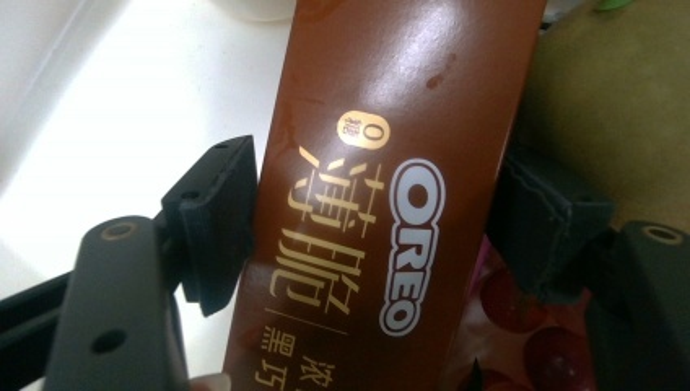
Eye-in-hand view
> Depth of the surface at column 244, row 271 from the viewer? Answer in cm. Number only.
9.7
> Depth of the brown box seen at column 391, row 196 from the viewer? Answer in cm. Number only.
8.8
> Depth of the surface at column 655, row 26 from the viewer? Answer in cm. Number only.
6.8
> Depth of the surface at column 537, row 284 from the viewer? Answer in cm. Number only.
8.0
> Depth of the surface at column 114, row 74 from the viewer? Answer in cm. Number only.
14.0
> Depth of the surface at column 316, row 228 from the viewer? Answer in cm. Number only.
9.2
